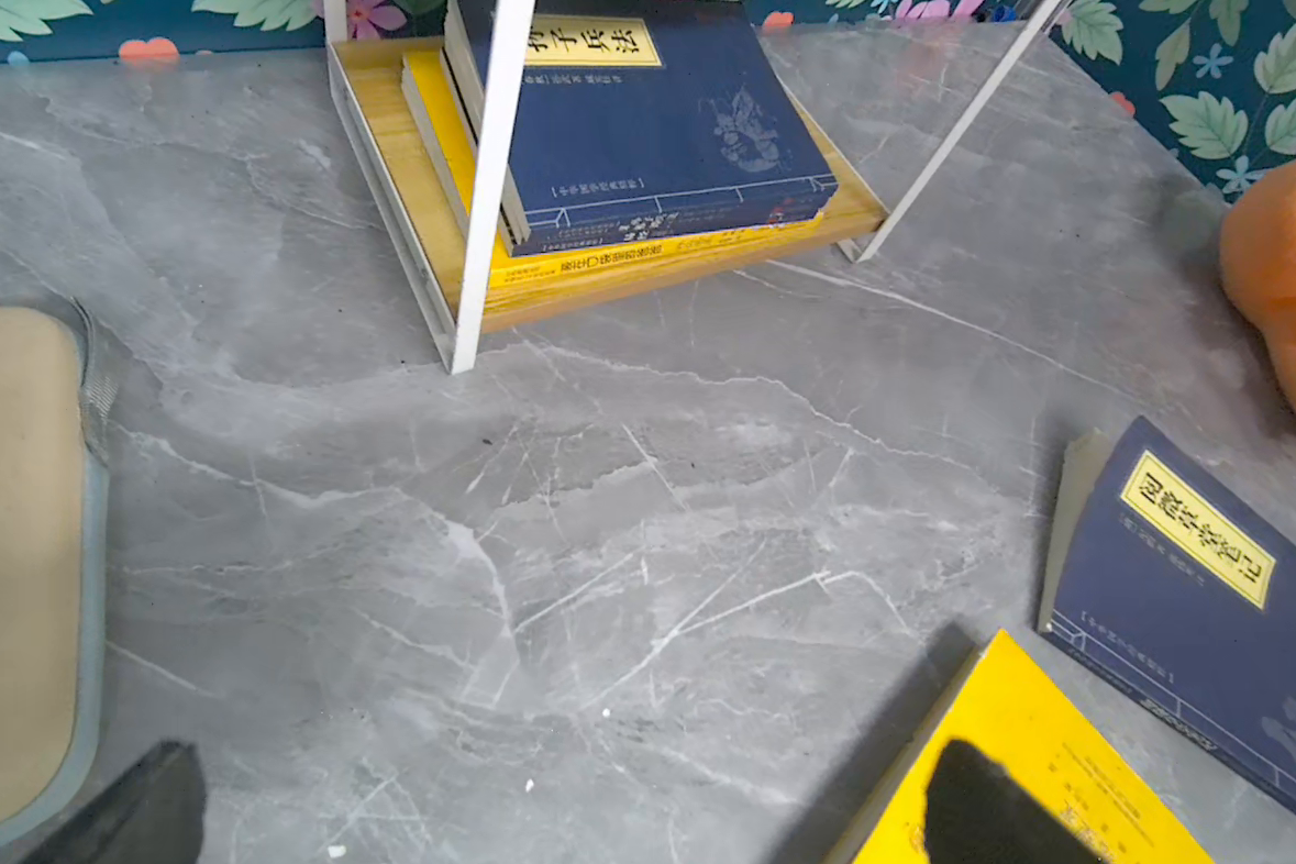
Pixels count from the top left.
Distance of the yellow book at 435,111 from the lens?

38.4 cm

